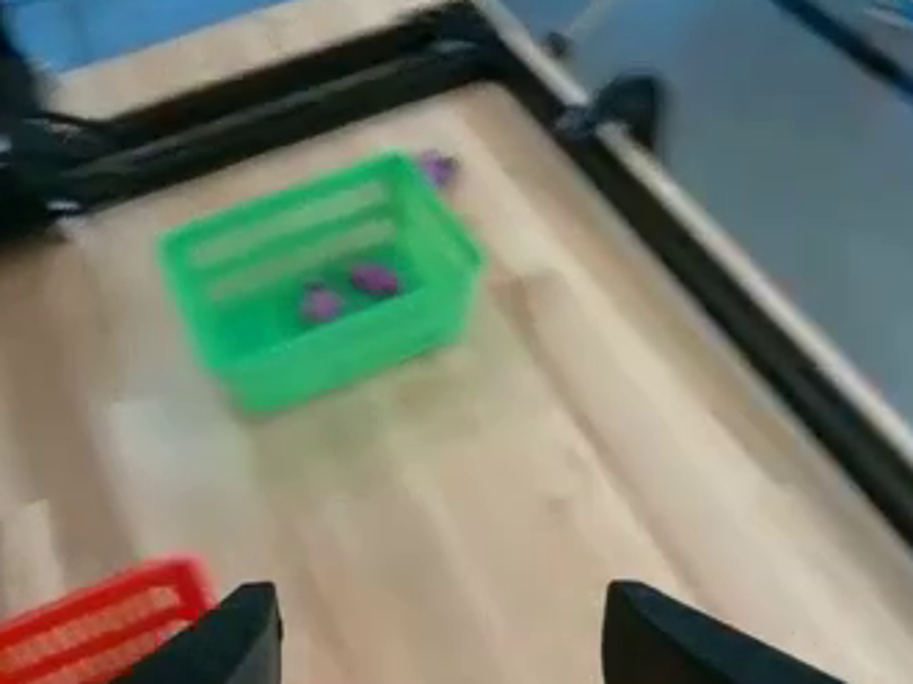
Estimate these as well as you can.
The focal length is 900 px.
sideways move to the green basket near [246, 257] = 8.3 centimeters to the left
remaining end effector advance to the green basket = 43.4 centimeters
